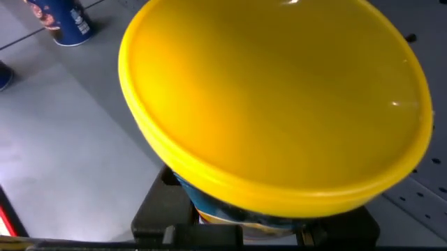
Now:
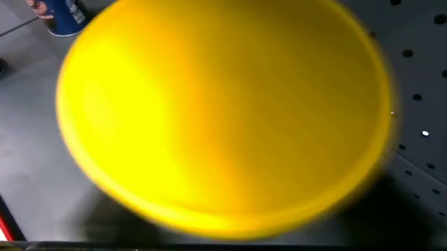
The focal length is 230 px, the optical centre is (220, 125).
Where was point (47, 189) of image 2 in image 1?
[52, 193]
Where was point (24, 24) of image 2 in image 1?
[30, 34]
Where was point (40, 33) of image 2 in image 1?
[46, 43]
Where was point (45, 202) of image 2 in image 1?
[50, 205]
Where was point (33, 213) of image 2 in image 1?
[39, 216]
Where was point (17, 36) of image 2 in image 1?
[25, 46]
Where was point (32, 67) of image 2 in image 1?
[38, 75]
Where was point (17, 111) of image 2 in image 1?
[23, 118]
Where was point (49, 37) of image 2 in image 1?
[55, 47]
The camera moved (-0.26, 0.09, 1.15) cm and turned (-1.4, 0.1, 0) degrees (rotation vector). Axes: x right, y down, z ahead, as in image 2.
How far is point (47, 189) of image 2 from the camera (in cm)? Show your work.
Same point in image 1: (52, 193)
Lens distortion: small
With the camera's turn undone = (52, 193) rotated by (1.4, -0.1, 0) degrees = (53, 187)
Disparity in x = 53 − 47 = 6 px, too small to triangulate
Depth by eye ≈ 23.7 cm
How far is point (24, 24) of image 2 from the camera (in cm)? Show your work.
Same point in image 1: (30, 34)
Lens distortion: small
With the camera's turn undone = (30, 34) rotated by (1.4, -0.1, 0) degrees = (27, 27)
Disparity in x = 27 − 24 = 3 px, too small to triangulate
Depth by eye ≈ 36.7 cm
